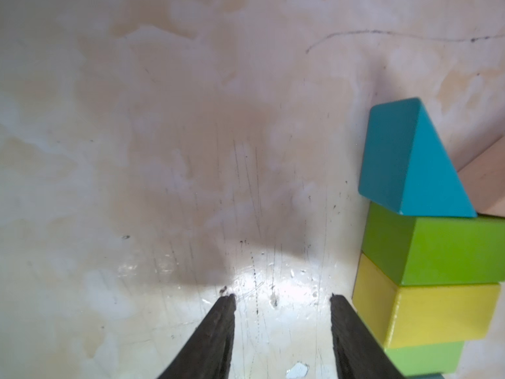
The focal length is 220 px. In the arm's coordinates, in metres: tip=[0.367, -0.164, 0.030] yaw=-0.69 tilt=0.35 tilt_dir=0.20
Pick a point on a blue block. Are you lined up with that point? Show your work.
Blue block: pixel (410, 180)
Going straight down, the gripper lands at: (270, 283)
Error right in the picture ≈ 0.049 m
Error up in the picture ≈ 0.054 m
Picture right, in the arm's axes = (cos(yaw), sin(yaw)) = (cos(-0.69), sin(-0.69)) = (0.771, -0.637)
Picture up, in the arm's axes = (-sin(yaw), cos(yaw)) = (0.637, 0.771)
Move = error right × picture right + error up × picture up = 0.049 × (0.771, -0.637) + 0.054 × (0.637, 0.771) = (0.072, 0.010) m
New position = tip + move = (0.367, -0.164) + (0.072, 0.010) = (0.439, -0.154) m
Distance to move = √(0.072² + 0.010²) = 0.073 m
Lined up (within 0.02 m)? 0.073 ≥ 0.02, so no
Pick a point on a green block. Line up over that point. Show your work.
Green block: pixel (423, 249)
Going straight down, the gripper lands at: (270, 283)
Error right in the picture ≈ 0.059 m
Error up in the picture ≈ 0.026 m
Picture right, in the arm's axes = (cos(yaw), sin(yaw)) = (cos(-0.69), sin(-0.69)) = (0.771, -0.637)
Picture up, in the arm's axes = (-sin(yaw), cos(yaw)) = (0.637, 0.771)
Move = error right × picture right + error up × picture up = 0.059 × (0.771, -0.637) + 0.026 × (0.637, 0.771) = (0.062, -0.018) m
New position = tip + move = (0.367, -0.164) + (0.062, -0.018) = (0.429, -0.182) m
Distance to move = √(0.062² + (-0.018)²) = 0.065 m
Lined up before moving (within 0.02 m)? 0.065 ≥ 0.02, so no
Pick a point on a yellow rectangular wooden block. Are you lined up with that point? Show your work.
Yellow rectangular wooden block: pixel (410, 315)
Going straight down, the gripper lands at: (270, 283)
Error right in the picture ≈ 0.058 m
Error up in the picture ≈ -0.004 m
Picture right, in the arm's axes = (cos(yaw), sin(yaw)) = (cos(-0.69), sin(-0.69)) = (0.771, -0.637)
Picture up, in the arm's axes = (-sin(yaw), cos(yaw)) = (0.637, 0.771)
Move = error right × picture right + error up × picture up = 0.058 × (0.771, -0.637) + (-0.004) × (0.637, 0.771) = (0.042, -0.040) m
New position = tip + move = (0.367, -0.164) + (0.042, -0.040) = (0.409, -0.204) m
Distance to move = √(0.042² + (-0.040)²) = 0.058 m
Lined up (within 0.02 m)? 0.058 ≥ 0.02, so no
